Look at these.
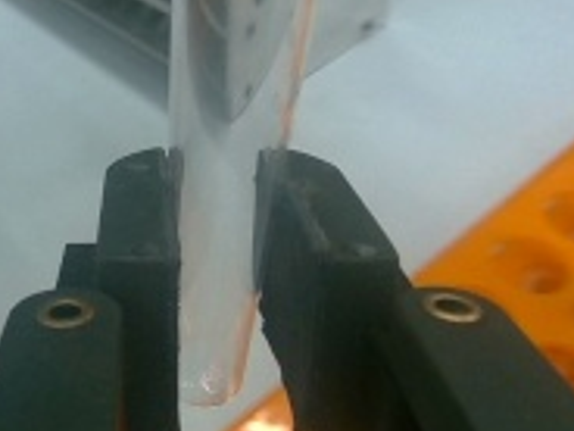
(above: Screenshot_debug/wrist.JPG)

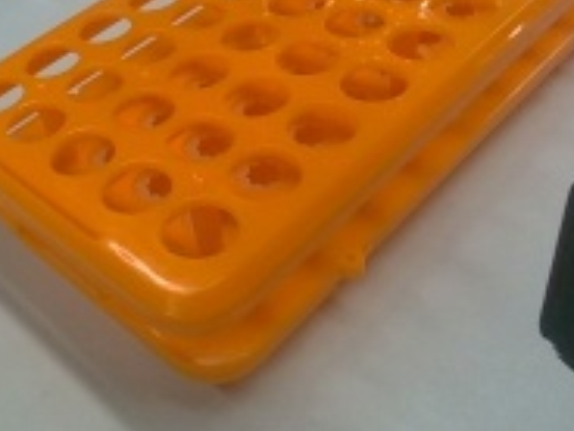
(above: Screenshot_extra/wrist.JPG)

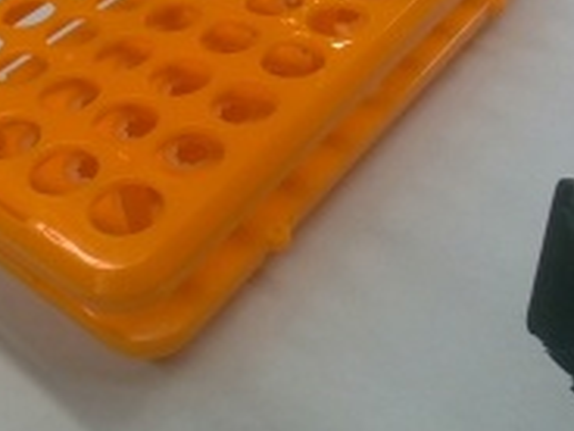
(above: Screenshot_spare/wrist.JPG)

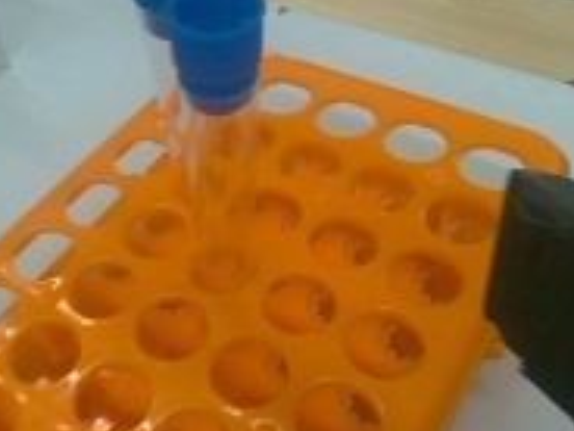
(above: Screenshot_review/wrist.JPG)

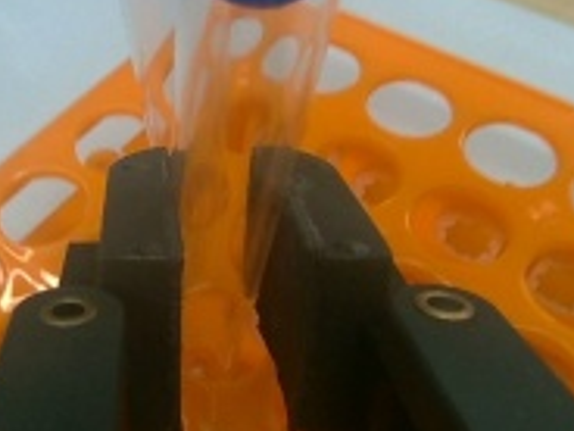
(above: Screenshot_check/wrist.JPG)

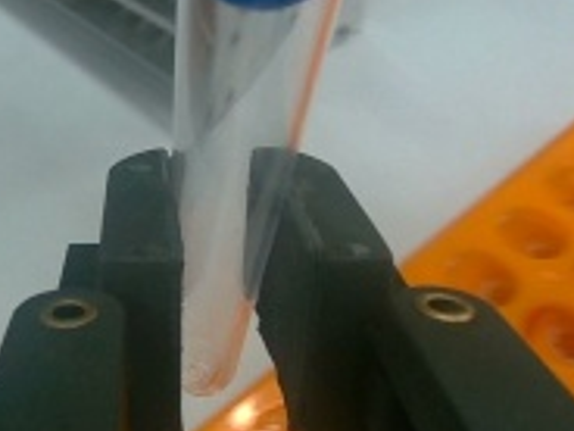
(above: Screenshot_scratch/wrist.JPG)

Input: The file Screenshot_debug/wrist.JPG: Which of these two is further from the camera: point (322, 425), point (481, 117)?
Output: point (481, 117)
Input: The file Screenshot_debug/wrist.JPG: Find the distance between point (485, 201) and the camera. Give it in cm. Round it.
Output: 26
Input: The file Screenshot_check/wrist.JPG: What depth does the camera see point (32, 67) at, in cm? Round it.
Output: 23
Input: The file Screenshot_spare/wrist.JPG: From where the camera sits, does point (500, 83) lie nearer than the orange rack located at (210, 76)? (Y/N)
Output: N.
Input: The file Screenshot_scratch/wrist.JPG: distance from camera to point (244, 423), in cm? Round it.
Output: 16
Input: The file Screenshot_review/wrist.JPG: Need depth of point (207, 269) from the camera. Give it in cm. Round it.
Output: 18
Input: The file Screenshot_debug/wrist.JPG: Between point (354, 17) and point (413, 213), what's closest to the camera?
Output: point (413, 213)
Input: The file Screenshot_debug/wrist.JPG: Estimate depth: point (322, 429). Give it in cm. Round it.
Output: 8
